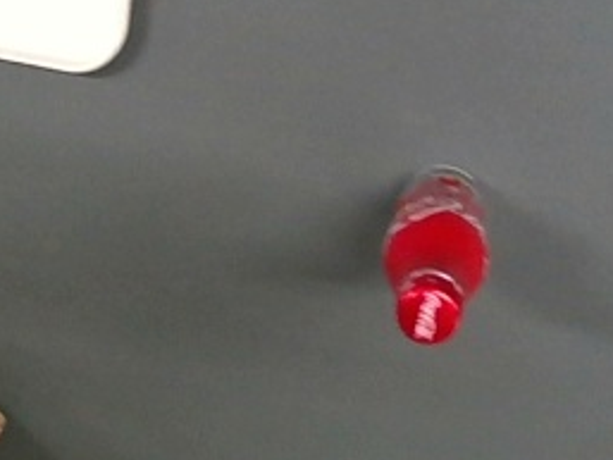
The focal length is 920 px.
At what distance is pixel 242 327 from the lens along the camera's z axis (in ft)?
2.008

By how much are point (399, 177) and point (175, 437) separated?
240 mm

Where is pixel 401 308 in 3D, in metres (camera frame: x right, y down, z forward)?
(0.041, 0.033, 0.395)

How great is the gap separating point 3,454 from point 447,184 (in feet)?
1.238

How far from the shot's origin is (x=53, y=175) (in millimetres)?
607

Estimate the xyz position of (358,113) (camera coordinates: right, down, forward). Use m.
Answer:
(0.033, -0.072, 0.560)

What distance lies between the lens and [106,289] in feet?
2.041

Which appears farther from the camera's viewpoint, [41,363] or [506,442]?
[41,363]

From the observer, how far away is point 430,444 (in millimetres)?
611

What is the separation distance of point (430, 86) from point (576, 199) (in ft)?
0.366

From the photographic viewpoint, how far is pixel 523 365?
58.5 cm

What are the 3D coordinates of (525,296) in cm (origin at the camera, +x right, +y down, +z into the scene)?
(13.8, 4.1, 57.2)

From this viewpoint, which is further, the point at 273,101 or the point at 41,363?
the point at 41,363

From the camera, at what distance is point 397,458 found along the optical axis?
2.027 ft

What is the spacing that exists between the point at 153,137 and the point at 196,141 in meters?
0.028

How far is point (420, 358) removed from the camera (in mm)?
596

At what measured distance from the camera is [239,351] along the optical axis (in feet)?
2.023

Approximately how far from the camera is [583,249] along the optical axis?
558 millimetres

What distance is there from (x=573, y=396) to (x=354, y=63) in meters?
0.253

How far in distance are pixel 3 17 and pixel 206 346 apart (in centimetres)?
24.9
